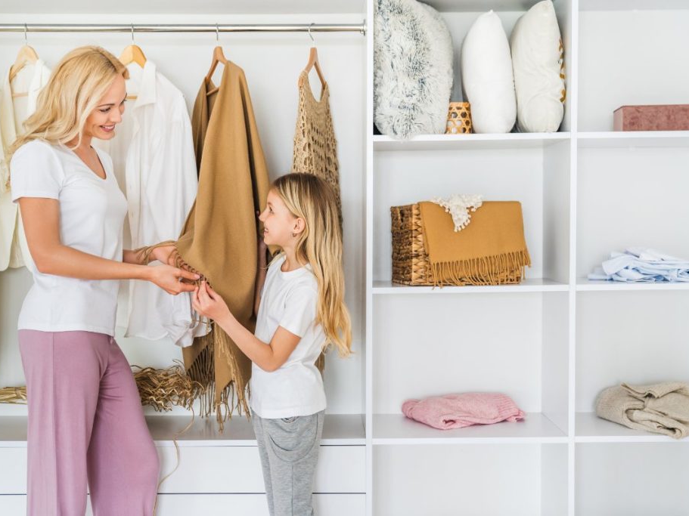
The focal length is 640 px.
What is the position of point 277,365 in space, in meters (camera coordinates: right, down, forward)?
(-0.17, 0.27, 1.58)

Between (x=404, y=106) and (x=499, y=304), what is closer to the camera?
(x=404, y=106)

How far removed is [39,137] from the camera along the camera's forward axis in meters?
1.51

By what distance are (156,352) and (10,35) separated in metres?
1.16

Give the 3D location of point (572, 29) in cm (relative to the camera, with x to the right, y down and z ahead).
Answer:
(66, -66, 185)

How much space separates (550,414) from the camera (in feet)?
6.85

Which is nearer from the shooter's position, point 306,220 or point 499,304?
point 306,220

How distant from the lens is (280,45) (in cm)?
212

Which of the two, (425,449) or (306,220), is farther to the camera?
(425,449)

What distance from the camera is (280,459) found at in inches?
63.9

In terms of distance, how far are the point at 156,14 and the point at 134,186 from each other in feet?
2.04

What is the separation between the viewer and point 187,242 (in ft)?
5.77

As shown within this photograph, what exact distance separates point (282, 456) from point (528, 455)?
3.33 feet

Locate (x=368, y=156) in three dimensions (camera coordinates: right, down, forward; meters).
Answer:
(0.07, -0.29, 1.84)

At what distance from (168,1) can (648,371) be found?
2.00 metres

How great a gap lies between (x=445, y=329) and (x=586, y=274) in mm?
517

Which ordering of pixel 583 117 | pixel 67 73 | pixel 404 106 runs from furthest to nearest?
1. pixel 583 117
2. pixel 404 106
3. pixel 67 73

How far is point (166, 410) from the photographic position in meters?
2.04

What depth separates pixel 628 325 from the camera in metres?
2.20

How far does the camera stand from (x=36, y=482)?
151 centimetres

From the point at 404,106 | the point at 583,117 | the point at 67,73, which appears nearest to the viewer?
the point at 67,73

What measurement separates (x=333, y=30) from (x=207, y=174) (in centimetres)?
60

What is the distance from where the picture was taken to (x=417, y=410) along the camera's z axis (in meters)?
2.05
